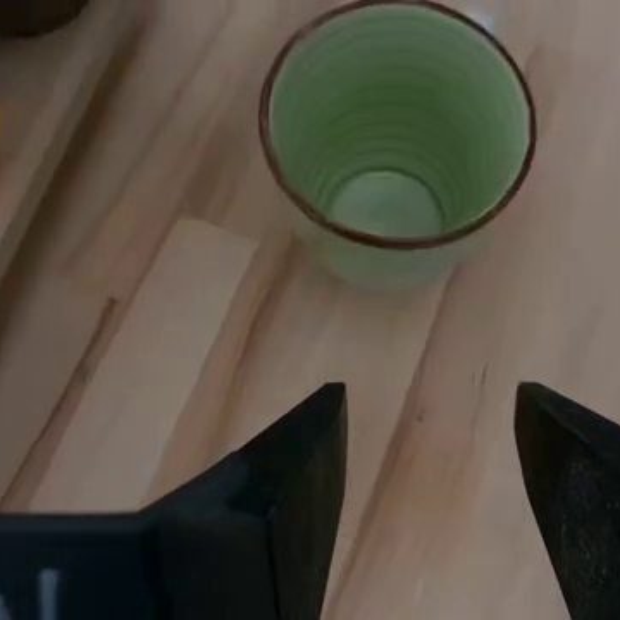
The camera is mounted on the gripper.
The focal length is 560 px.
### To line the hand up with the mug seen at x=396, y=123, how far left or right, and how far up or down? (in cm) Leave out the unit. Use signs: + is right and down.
-0.7, -5.1

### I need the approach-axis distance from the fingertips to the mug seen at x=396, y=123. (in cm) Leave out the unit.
16.2

